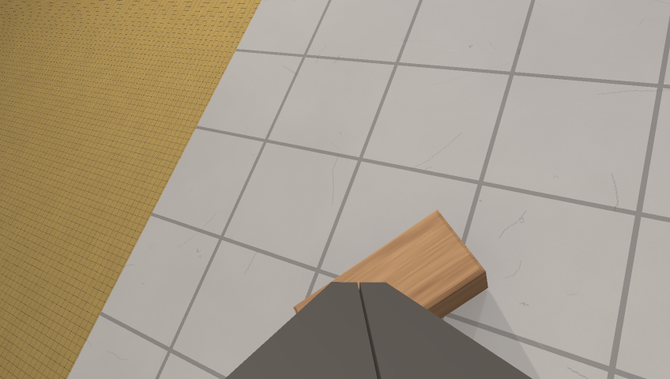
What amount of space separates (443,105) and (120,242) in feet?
4.222

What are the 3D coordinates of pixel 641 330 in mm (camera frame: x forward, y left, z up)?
(151, -108, -50)

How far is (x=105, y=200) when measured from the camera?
4.499 feet

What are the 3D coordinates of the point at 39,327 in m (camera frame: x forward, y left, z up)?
(1.253, 0.862, -0.403)

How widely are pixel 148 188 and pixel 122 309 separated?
1.195 meters

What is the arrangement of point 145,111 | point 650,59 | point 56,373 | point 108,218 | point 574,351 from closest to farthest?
point 574,351 → point 650,59 → point 56,373 → point 108,218 → point 145,111

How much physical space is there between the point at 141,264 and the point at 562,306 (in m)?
0.208

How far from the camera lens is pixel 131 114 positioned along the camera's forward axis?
59.10 inches

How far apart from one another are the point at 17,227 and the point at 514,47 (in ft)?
5.665

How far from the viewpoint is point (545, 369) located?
0.511 feet

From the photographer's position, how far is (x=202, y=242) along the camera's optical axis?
0.231 metres

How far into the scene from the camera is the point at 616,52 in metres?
0.194

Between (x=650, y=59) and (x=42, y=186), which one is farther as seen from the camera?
(x=42, y=186)

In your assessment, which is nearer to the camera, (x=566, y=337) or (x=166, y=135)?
(x=566, y=337)

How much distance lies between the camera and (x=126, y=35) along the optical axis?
1.711 meters

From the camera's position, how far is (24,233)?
1.441 metres

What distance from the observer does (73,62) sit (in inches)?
69.28
